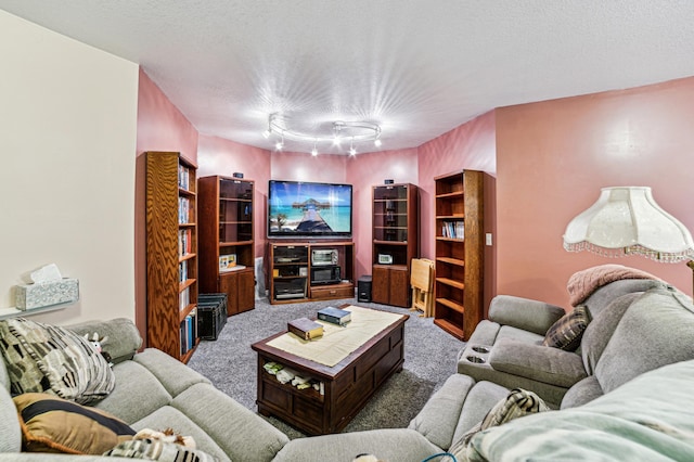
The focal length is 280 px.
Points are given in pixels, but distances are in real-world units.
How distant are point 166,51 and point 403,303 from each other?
406cm

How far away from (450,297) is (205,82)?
3.78m

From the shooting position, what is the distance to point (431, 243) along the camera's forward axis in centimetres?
440

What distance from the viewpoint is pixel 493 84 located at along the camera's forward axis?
2.50 meters

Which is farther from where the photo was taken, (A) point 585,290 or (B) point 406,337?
(B) point 406,337

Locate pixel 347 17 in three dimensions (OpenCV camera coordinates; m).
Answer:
(0.00, -1.29, 1.68)

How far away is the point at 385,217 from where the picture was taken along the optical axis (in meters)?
4.77

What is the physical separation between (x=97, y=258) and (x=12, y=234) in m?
0.45

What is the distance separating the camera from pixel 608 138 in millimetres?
2607

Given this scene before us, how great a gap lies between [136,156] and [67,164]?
432 mm

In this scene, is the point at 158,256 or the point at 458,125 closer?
the point at 158,256

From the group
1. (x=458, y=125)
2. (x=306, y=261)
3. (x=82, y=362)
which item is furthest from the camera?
(x=306, y=261)

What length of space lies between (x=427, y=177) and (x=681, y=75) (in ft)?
8.75

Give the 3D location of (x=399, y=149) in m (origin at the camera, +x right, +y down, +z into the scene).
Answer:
(0.92, -1.43, 4.86)

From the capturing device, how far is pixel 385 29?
178 centimetres

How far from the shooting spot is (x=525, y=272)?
2.94 metres

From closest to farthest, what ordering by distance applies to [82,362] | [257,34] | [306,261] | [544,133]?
[82,362], [257,34], [544,133], [306,261]

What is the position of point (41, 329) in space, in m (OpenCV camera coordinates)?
(-1.60, 0.51, 1.46)

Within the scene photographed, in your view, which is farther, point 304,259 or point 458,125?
point 304,259

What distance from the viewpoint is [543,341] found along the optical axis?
200cm

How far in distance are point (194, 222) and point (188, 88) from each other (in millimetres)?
1409

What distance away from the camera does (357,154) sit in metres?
5.19

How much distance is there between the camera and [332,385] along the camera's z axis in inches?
64.7
